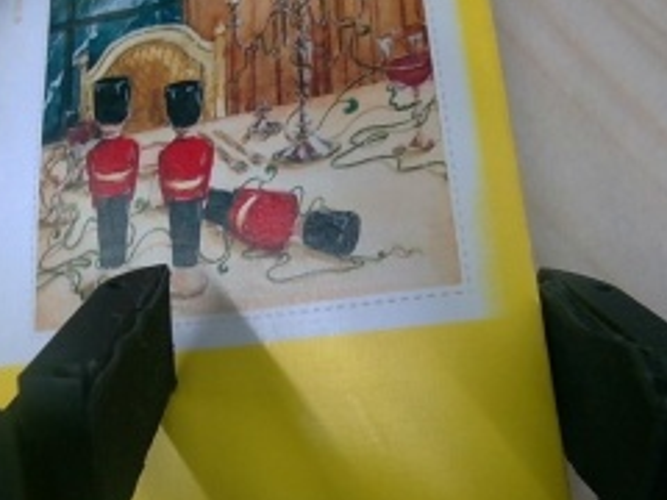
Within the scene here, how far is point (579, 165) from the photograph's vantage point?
0.122 meters

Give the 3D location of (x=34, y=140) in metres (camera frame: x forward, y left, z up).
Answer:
(0.119, 0.061, 0.022)

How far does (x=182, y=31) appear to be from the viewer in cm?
11.8

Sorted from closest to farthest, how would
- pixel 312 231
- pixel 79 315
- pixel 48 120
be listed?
pixel 79 315 < pixel 312 231 < pixel 48 120

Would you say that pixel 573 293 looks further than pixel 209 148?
No

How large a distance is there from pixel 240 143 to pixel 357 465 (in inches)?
2.25

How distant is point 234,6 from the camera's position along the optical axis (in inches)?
4.60

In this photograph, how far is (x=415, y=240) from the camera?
0.312ft

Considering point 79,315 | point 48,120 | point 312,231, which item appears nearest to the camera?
point 79,315

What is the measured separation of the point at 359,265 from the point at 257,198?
21 mm

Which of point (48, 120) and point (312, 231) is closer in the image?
point (312, 231)

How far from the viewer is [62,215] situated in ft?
0.366

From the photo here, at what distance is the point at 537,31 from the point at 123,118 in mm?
88

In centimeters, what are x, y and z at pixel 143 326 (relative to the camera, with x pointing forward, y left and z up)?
(7.9, 2.5, -1.0)

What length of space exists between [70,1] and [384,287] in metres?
0.095

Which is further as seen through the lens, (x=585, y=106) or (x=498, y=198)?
(x=585, y=106)

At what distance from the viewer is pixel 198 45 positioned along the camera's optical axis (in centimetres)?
11.6

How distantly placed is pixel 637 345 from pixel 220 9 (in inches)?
3.68

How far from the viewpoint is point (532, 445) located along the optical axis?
0.280ft

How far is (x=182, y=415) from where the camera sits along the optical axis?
0.094m

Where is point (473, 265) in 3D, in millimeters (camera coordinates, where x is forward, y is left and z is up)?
(93, -21, -2)

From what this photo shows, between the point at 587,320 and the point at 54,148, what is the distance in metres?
0.100

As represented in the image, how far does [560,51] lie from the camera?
0.129 meters
